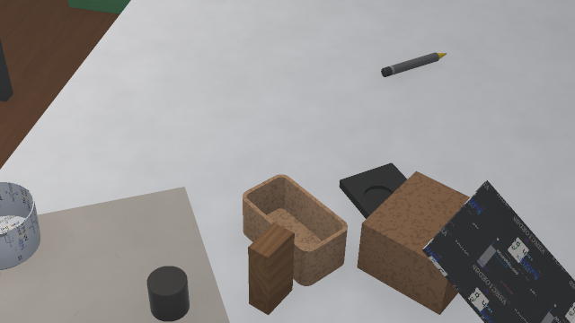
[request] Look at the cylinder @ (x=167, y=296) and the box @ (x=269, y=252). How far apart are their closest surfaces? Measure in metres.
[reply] 0.061
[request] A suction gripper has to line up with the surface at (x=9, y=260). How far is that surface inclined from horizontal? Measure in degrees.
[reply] 86
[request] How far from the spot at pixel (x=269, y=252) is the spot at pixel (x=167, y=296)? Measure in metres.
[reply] 0.111
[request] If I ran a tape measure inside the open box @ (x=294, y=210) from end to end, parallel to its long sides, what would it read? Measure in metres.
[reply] 0.105
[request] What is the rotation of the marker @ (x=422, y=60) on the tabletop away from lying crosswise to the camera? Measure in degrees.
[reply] 29
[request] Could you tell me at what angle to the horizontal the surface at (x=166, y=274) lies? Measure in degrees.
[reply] 0
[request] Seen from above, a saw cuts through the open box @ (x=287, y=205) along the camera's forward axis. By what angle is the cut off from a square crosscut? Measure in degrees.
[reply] 50
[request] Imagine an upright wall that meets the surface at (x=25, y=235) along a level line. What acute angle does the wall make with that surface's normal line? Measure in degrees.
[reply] 88
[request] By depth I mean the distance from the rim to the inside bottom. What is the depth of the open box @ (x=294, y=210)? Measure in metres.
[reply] 0.049
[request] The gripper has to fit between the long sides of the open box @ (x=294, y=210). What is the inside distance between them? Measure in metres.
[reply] 0.054
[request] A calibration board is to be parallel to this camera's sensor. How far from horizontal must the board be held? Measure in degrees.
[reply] 50
